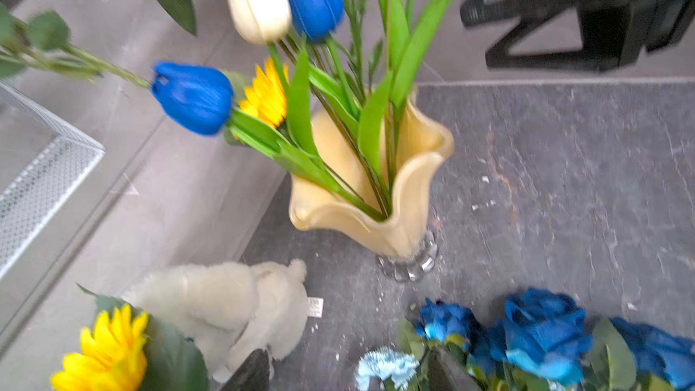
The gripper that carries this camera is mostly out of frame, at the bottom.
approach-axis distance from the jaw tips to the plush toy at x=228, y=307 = 6in
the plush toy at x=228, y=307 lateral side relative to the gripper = Left
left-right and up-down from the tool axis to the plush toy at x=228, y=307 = Left: 5in; down: 5in
